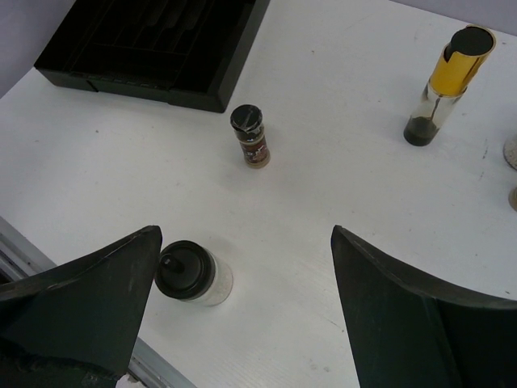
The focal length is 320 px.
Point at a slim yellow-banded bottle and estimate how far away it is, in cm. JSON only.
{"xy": [464, 56], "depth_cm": 30.9}
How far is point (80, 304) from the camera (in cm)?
8.3
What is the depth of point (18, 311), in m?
0.06
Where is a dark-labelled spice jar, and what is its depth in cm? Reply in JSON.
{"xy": [246, 117], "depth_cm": 39.7}
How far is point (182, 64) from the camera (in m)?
0.52
